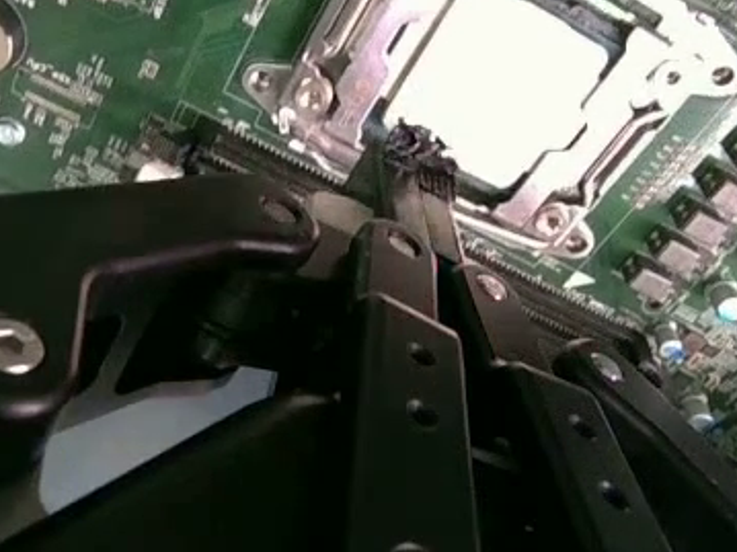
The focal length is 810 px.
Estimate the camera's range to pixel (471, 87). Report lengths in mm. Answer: 187mm
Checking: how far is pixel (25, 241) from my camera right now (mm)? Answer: 82mm
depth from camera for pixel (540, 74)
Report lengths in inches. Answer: 7.3in
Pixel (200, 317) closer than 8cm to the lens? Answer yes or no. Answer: No
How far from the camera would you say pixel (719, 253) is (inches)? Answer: 8.7in
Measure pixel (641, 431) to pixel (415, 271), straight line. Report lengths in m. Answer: 0.037m
